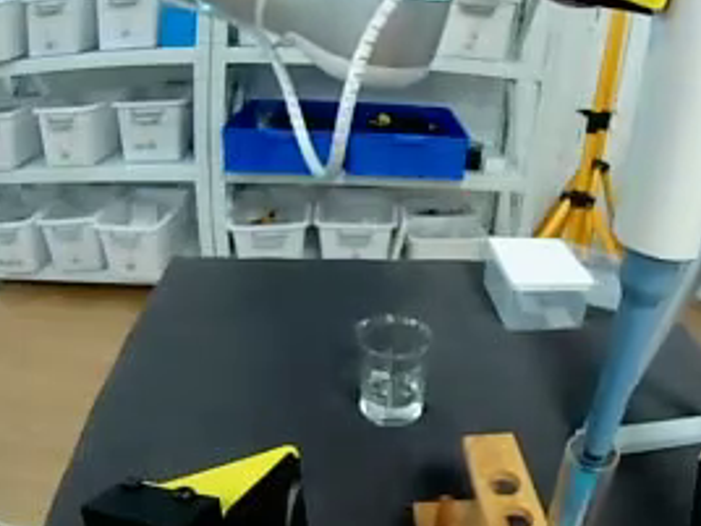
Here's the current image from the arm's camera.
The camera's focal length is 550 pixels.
1. I want to know how far pixel (x=490, y=409) is from pixel (x=137, y=344). Report lengths in feet.
1.3 ft
2. In this picture, how far from the camera is pixel (x=490, y=409)? Report lengths in feet.
1.6 ft
3. Where along the depth axis is the white tip box near (x=542, y=278), counting from the camera? Report lengths in feet.
2.0 ft
4. is the camera less than 9.5 ft away from pixel (x=113, y=90)
Return a boolean.
true
5. Who is nearer to the camera, pixel (x=53, y=171) or pixel (x=137, y=344)?
pixel (x=137, y=344)
6. What's the depth of pixel (x=364, y=493) in this frame? Report lengths in feet.
1.4 ft
7. So how far away from us is pixel (x=265, y=200) in this picture? Report lengths in feet.
7.4 ft
8. So how far is pixel (x=53, y=171) from the white tip box near (x=542, y=278)? Report lengths in feet.
6.5 ft
